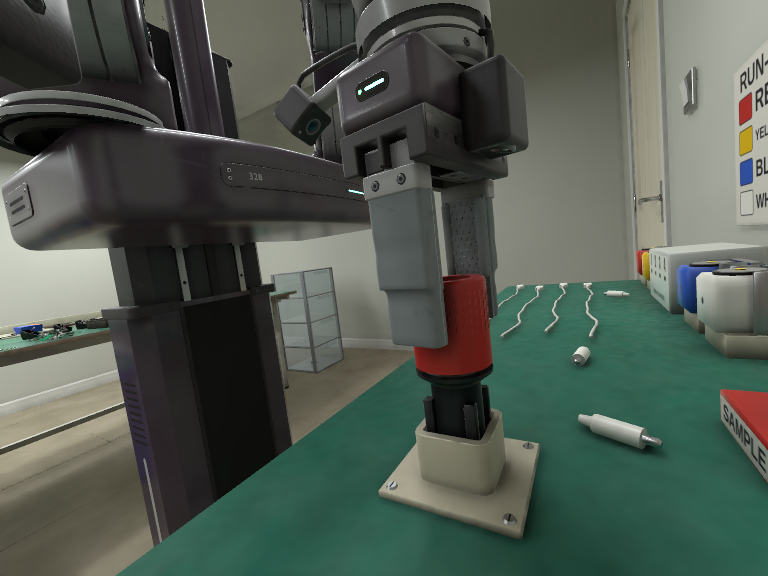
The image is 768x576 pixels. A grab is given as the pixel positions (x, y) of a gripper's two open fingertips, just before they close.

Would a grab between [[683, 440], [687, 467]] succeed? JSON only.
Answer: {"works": false, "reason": "misses"}

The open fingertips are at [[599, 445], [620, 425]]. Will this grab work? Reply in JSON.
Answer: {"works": true}

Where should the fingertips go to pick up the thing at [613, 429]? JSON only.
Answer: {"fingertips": [[588, 452], [615, 416]]}

